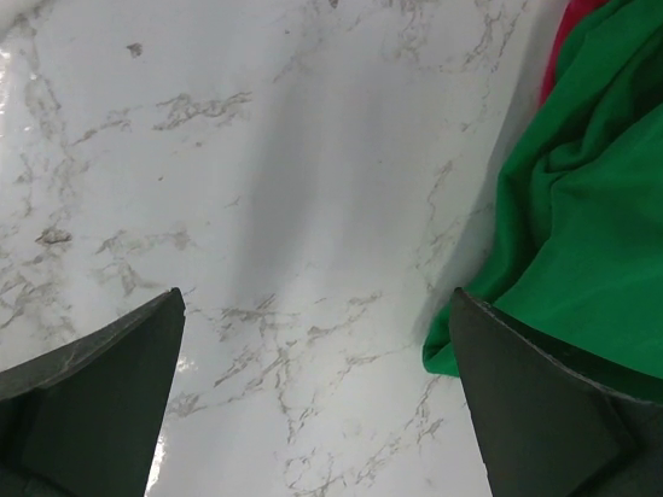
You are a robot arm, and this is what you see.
(1) Which has the larger depth value, the spot at pixel 12,398 or the spot at pixel 611,349?
Solution: spot at pixel 611,349
(2) What's the depth of the spot at pixel 647,212 in this frame? Give it in m. Just the number.
Solution: 0.198
(3) What distance is the spot at pixel 102,368 from the camera at? Give it in m. Just the number.
Solution: 0.094
(4) Estimate, in the real 3D scene, the distance from the spot at pixel 9,481 to the spot at pixel 611,349. Give it in m. Just the number.
Solution: 0.236
